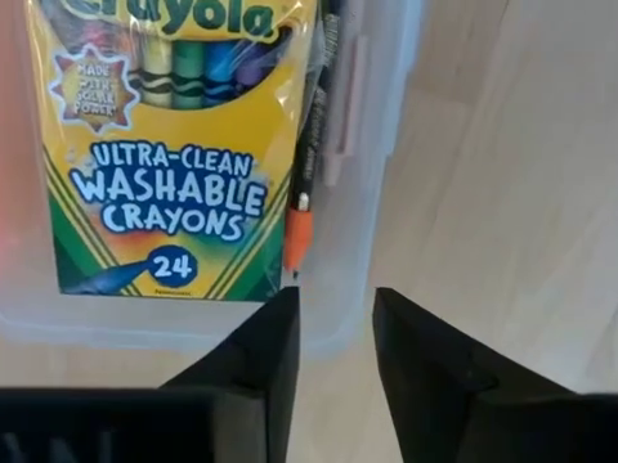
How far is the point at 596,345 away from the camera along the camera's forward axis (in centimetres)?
19.3

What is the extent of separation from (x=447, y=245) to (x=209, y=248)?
0.098 m

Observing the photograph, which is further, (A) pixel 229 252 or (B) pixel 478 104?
(B) pixel 478 104

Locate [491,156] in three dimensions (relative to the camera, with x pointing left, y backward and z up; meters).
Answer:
(-0.069, -0.160, 0.029)

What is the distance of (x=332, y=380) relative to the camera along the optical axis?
192 millimetres

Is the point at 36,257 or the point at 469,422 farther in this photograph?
the point at 36,257

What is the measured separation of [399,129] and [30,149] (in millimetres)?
132

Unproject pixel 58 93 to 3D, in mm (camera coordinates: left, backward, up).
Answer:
(65, -106, 36)

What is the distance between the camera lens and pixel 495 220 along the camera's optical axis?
0.554ft

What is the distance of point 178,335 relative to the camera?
17.9 centimetres

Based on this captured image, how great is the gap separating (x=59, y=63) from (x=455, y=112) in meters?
0.126

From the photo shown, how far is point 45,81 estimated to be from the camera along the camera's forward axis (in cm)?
10.5

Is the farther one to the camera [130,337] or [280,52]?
[130,337]

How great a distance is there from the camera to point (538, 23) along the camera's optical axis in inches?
5.68

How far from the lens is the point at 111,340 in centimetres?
17.9

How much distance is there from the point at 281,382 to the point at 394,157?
0.108 metres

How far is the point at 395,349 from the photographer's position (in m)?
0.086

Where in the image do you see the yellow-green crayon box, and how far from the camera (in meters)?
[174, 153], 0.115 meters
